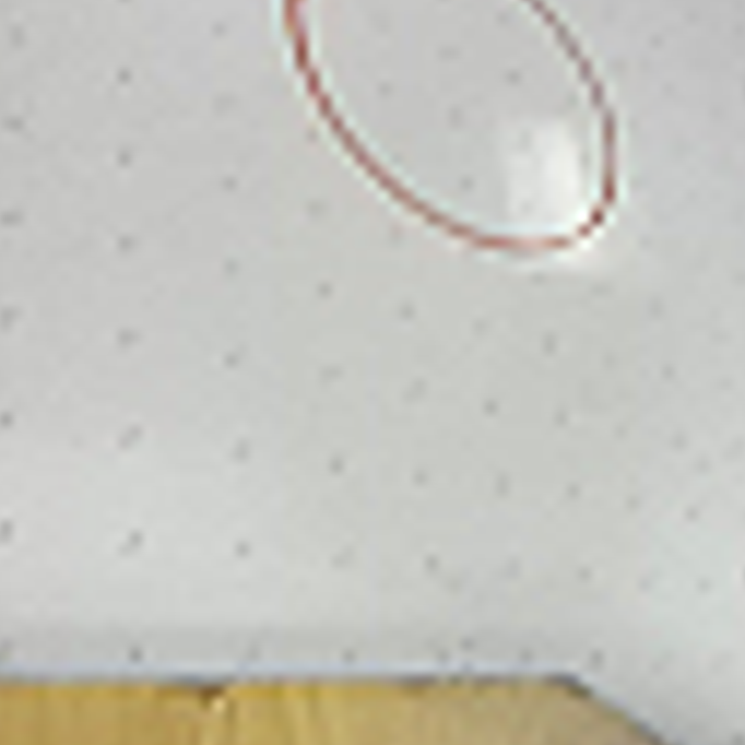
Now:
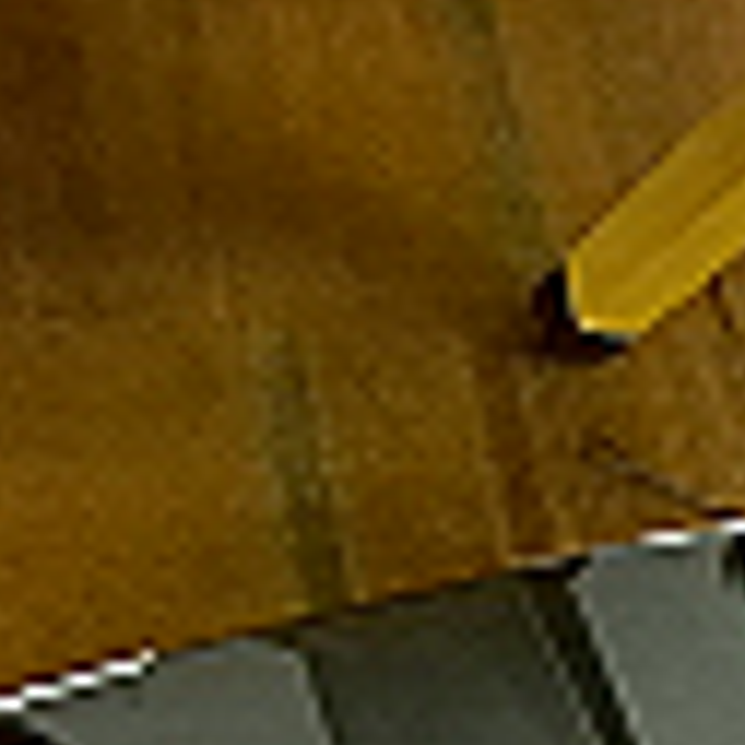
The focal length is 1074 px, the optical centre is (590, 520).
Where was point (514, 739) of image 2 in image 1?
out of view
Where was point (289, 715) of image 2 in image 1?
out of view
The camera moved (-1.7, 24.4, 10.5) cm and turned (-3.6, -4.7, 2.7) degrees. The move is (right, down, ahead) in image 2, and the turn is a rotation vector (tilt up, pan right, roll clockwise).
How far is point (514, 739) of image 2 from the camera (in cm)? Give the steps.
Same point in image 1: out of view, so can't triangulate
Estimated depth ≈ 68.9 cm
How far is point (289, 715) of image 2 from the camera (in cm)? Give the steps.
Same point in image 1: out of view, so can't triangulate
Estimated depth ≈ 58.7 cm
